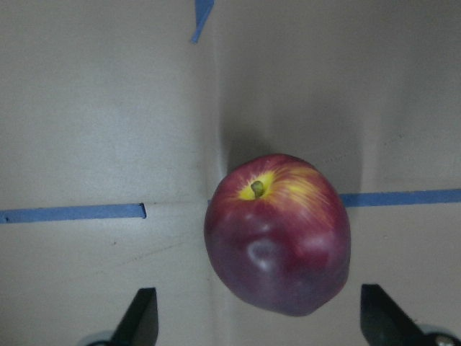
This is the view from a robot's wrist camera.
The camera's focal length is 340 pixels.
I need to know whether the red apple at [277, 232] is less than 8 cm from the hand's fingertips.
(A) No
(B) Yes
(B)
